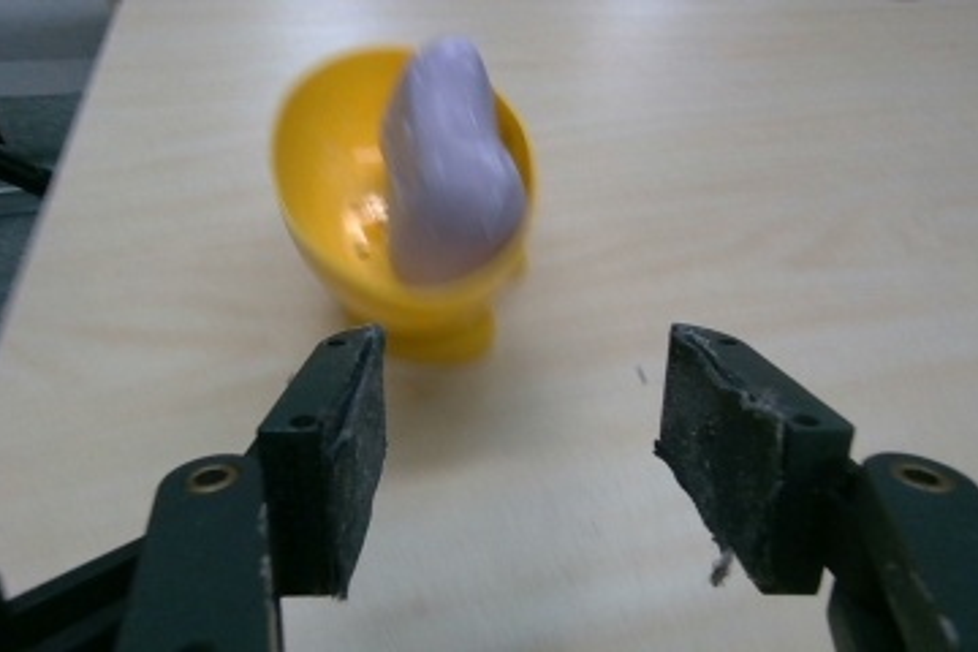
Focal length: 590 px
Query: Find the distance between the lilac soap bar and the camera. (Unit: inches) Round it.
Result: The depth is 6 inches.
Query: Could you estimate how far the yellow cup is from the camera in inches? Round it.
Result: Close to 8 inches.
